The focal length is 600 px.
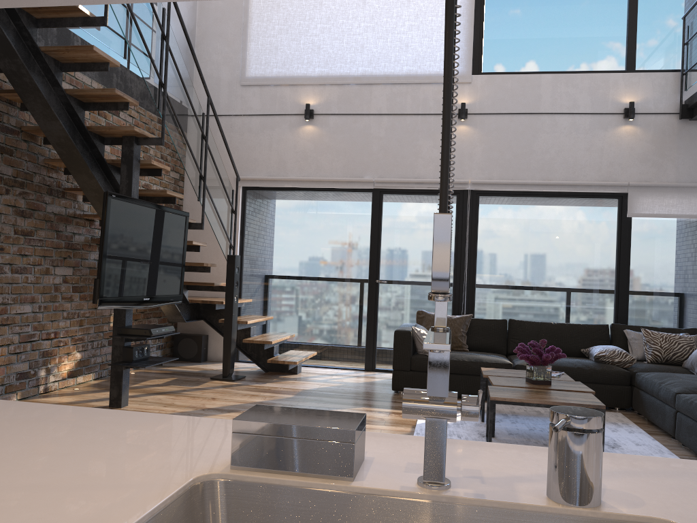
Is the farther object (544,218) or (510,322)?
(544,218)

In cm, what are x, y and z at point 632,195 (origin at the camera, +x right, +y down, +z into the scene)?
(295, -79, 626)

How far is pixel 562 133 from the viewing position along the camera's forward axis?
640cm

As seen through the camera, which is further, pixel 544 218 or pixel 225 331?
pixel 544 218

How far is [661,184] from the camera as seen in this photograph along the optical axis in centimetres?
618

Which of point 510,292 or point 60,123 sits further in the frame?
point 510,292

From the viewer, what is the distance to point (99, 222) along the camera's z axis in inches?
213

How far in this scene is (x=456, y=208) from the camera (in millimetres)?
6648

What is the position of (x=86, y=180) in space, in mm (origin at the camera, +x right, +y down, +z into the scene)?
(-1941, -672, 4477)

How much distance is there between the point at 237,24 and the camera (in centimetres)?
705

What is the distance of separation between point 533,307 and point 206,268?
136 inches

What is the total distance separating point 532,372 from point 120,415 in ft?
11.1

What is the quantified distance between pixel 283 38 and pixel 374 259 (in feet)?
9.03

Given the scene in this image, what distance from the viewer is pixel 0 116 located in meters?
4.22

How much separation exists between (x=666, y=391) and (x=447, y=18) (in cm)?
438

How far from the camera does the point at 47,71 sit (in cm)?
394

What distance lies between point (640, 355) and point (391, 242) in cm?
275

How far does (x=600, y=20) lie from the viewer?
6.43 m

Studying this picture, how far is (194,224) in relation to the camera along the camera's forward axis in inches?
207

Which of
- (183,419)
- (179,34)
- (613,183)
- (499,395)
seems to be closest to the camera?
(183,419)

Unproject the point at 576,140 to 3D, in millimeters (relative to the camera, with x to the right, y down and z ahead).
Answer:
(2413, -1375, 6378)

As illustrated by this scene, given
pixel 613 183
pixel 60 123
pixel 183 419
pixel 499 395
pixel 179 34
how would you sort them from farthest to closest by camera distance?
pixel 179 34
pixel 613 183
pixel 60 123
pixel 499 395
pixel 183 419

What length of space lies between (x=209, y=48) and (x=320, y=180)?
210 cm
